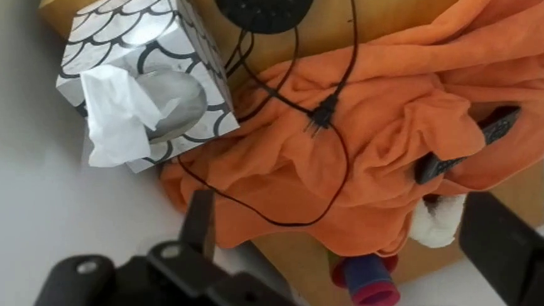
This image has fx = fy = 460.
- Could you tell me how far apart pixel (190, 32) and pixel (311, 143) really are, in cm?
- About 21.1 centimetres apart.
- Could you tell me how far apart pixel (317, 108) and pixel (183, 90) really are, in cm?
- About 18.3 centimetres apart.
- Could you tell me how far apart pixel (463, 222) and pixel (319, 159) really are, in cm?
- About 38.6 centimetres apart.
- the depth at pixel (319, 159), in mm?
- Roughly 550 millimetres from the viewpoint.
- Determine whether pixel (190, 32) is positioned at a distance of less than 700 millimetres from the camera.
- yes
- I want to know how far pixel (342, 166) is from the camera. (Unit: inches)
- I'd estimate 22.1 inches.
